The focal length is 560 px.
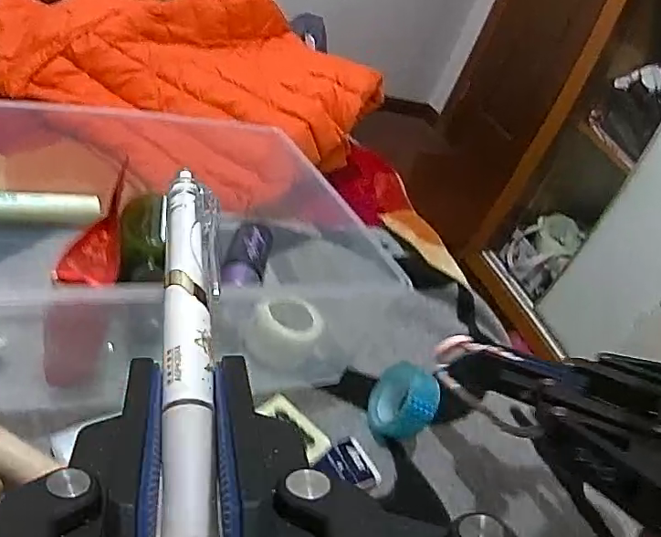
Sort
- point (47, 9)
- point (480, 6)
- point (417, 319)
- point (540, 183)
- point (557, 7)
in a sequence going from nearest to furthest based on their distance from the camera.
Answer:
point (417, 319) → point (47, 9) → point (540, 183) → point (557, 7) → point (480, 6)

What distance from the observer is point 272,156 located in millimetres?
367

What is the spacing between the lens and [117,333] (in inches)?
8.00

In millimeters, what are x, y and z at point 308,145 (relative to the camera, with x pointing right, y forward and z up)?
(-23, 613, 135)

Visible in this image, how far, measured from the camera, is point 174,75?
58.2 centimetres

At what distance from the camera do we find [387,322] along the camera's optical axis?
0.37 meters

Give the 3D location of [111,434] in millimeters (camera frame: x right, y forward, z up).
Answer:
(-37, 90, -30)

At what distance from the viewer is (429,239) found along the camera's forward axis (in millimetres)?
756

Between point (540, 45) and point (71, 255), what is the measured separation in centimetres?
232.4

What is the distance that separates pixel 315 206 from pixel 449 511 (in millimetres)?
189

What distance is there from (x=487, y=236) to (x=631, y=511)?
1561 mm

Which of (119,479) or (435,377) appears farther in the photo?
(435,377)

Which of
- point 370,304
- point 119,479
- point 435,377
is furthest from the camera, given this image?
point 435,377

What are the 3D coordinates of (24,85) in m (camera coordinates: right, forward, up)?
(-0.327, 0.521, 0.201)

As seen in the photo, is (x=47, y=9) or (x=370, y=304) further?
(x=47, y=9)

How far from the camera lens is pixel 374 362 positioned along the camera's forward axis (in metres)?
0.34

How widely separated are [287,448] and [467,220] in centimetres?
215.6

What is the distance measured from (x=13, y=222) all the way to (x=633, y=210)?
142.3cm

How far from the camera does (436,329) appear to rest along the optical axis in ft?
1.27

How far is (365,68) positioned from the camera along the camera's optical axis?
680 millimetres

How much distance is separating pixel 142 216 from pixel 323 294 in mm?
106

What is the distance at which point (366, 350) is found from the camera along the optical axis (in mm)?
344
